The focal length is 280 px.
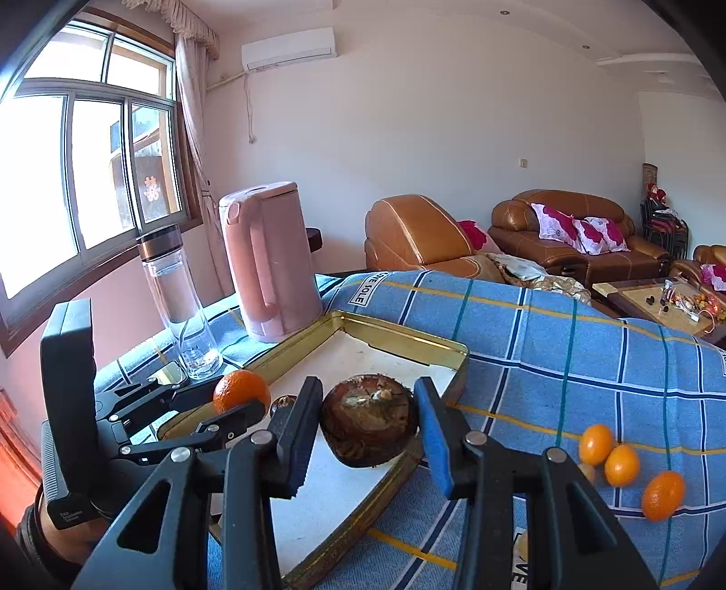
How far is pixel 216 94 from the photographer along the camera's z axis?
1.67 meters

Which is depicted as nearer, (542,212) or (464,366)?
(464,366)

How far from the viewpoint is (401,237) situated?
129.9cm

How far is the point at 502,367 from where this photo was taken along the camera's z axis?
0.996ft

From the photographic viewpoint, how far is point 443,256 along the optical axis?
3.794 ft

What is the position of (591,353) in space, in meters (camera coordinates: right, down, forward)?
(0.273, 0.049, 0.254)

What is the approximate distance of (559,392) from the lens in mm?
251

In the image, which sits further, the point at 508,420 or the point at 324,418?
the point at 508,420

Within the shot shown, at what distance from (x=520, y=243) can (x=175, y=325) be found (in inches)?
89.76

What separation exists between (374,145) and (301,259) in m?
2.16

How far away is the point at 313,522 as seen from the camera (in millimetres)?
169

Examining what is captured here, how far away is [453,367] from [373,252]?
1.76m

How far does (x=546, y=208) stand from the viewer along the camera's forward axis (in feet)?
6.37

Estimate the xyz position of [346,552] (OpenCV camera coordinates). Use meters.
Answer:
(-0.015, 0.178, 0.150)

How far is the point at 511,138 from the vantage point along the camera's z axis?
204.6cm

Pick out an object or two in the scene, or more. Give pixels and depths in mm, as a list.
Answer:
- tablecloth (566, 363): 267 mm
- brown fruit (369, 424): 100 mm

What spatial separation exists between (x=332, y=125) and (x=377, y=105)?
1.424 ft

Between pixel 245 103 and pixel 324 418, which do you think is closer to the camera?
pixel 324 418
